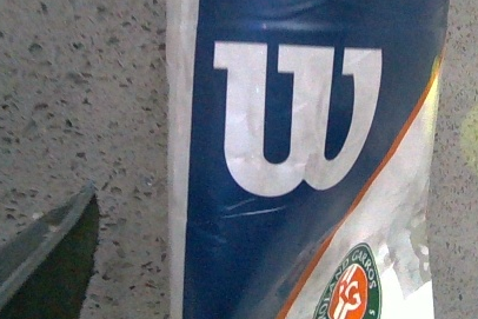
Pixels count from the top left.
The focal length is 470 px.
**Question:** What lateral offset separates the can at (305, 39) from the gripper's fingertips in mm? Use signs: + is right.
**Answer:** +3

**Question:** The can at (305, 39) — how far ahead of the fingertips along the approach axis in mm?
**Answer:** 8

